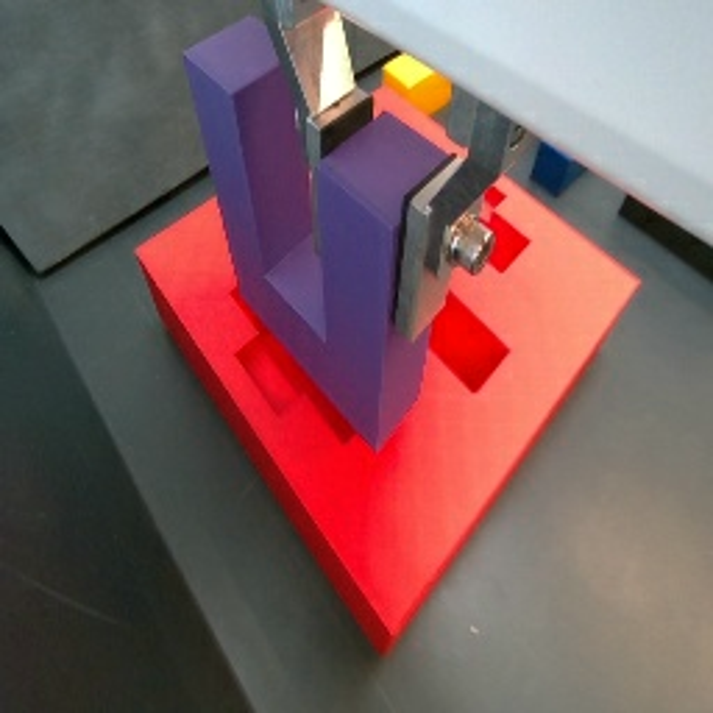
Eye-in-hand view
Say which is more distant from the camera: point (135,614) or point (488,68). point (135,614)
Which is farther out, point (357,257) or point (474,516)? point (474,516)
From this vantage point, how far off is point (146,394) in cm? 29.2
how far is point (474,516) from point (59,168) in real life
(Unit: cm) 35.3
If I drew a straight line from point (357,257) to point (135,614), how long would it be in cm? 14.9
